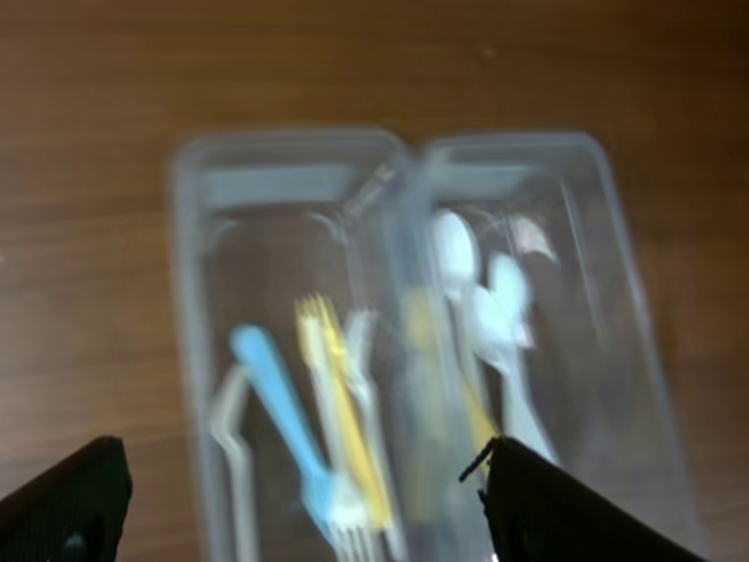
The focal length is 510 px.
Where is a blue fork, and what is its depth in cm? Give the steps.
Position in the image: (253, 344)
Edges: (243, 324), (328, 509)
Span in pixels = √((328 - 243)² + (509 - 324)²) = 204 px
Real span ≈ 13.4 cm
Distance = focal length · real span / span in pixels = 510 · 13.4 / 204 = 33.5 cm
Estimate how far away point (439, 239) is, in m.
0.375
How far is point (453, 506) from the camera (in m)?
0.349
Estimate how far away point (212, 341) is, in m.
0.339
